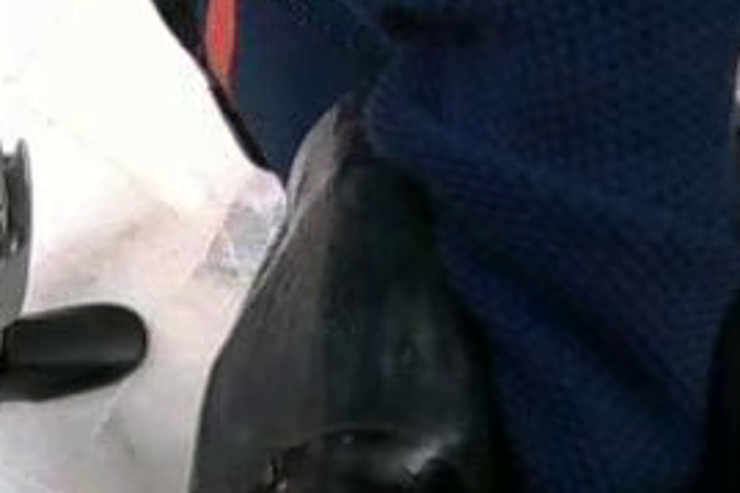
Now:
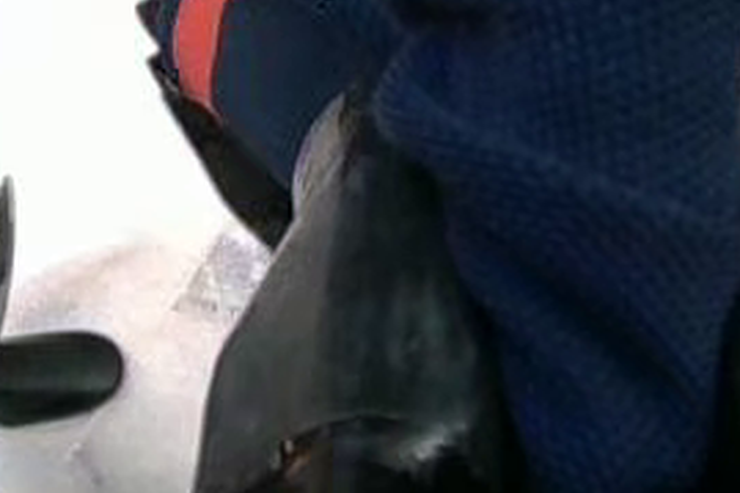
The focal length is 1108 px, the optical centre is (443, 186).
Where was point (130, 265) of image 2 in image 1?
[148, 236]
